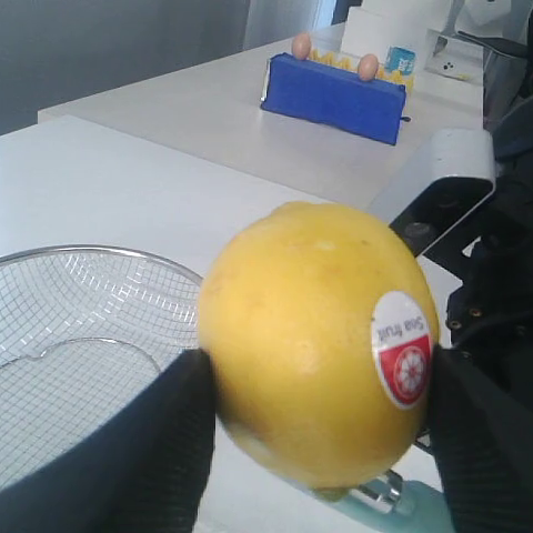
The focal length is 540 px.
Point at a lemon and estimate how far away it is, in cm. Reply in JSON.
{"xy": [304, 333], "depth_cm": 10.2}
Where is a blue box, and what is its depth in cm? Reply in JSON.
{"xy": [332, 94], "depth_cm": 109.4}
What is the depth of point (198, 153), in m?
0.841
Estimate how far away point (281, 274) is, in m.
0.107
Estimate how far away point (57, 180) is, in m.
0.653
